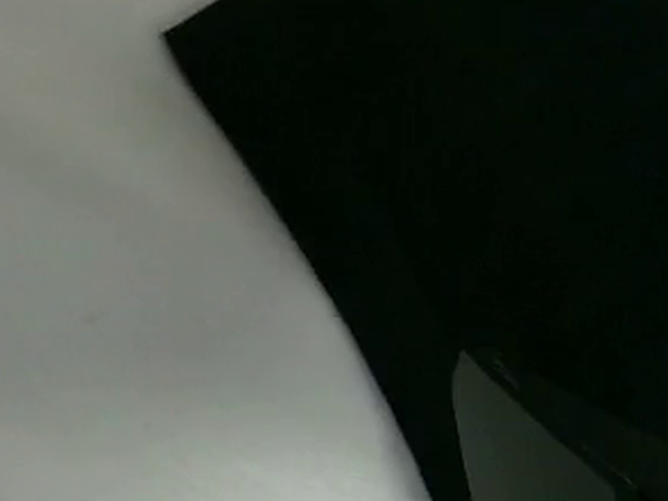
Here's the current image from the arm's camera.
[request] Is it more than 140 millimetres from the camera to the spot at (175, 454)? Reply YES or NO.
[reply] YES.
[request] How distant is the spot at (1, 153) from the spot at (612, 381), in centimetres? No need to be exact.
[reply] roughly 14 centimetres
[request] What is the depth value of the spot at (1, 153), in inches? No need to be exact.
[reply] Roughly 7 inches.
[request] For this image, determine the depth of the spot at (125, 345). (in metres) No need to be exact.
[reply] It's about 0.20 metres away.
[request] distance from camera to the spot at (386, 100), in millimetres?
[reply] That's 189 millimetres.
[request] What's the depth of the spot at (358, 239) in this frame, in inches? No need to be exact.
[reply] 8 inches from the camera.
